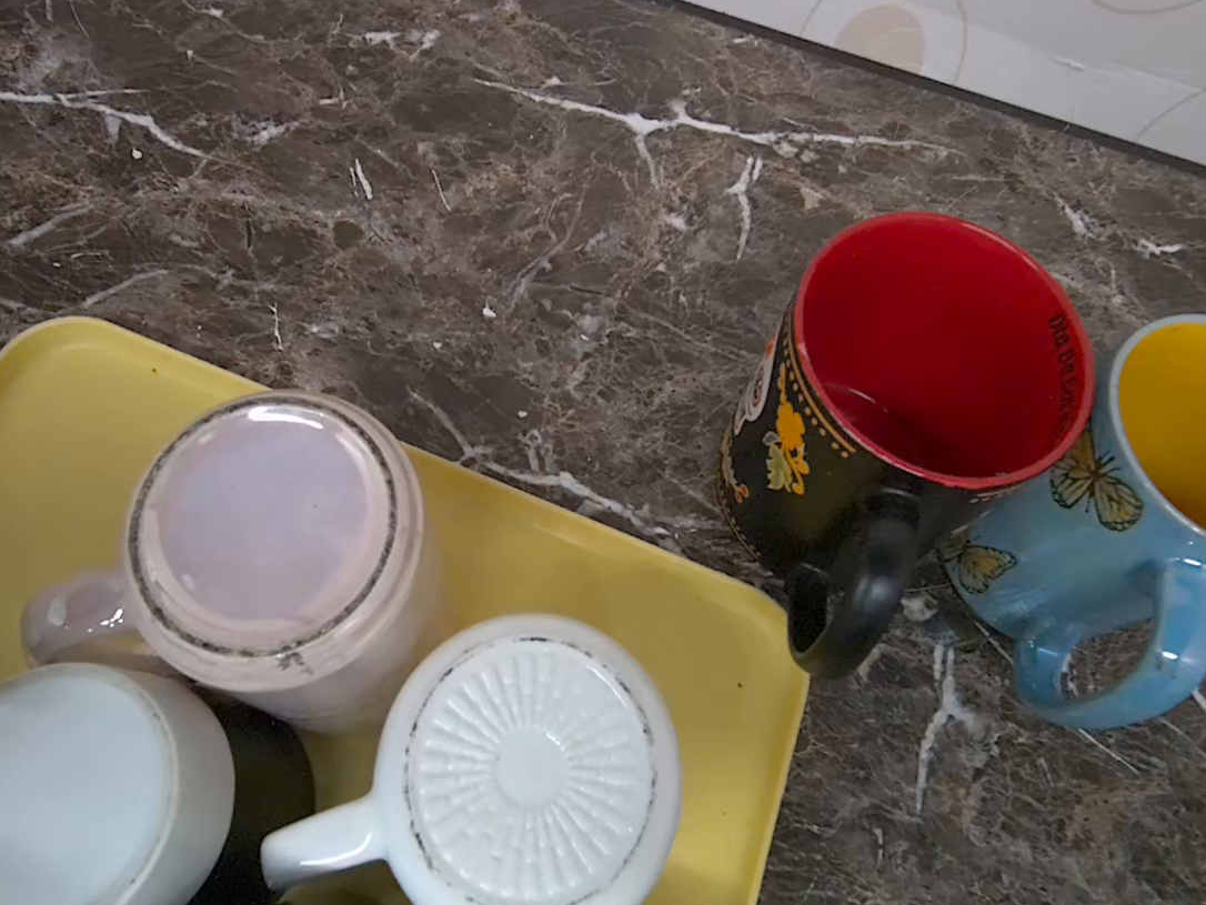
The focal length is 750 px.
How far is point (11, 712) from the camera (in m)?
0.20
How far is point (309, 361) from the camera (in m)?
0.36
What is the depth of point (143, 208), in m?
0.38
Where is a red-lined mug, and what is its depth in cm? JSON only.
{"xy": [920, 392], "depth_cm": 33.4}
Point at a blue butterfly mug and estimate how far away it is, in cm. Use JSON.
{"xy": [1202, 490], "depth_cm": 29.0}
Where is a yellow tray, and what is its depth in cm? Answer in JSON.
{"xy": [2, 518], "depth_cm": 32.1}
